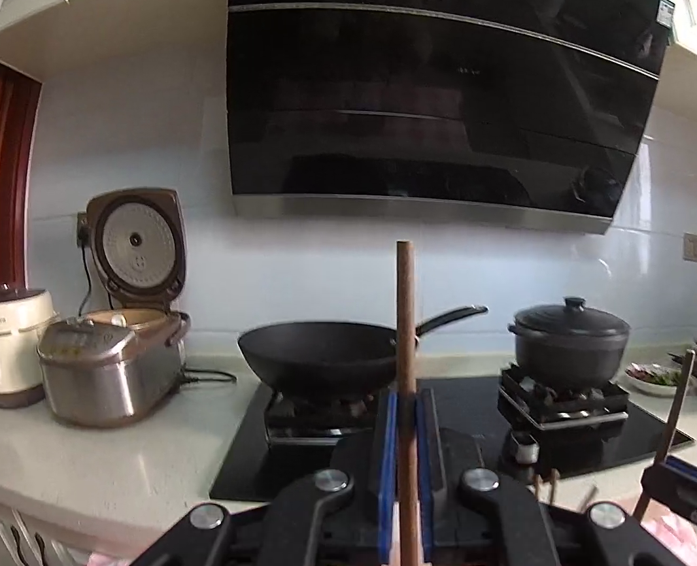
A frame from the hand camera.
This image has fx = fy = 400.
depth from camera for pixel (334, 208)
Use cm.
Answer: From where the picture was taken, pixel (334, 208) is about 84.3 centimetres away.
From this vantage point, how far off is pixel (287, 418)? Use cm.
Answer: Pixel (287, 418) appears at a camera distance of 60.5 centimetres.
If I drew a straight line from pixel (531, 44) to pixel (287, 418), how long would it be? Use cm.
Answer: The distance separating pixel (531, 44) and pixel (287, 418) is roughly 80.1 centimetres.
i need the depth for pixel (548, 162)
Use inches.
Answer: The range from the camera to pixel (548, 162) is 30.2 inches.
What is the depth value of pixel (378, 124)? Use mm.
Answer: Relative to the camera, pixel (378, 124) sits at a depth of 733 millimetres.
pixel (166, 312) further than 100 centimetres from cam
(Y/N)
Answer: N
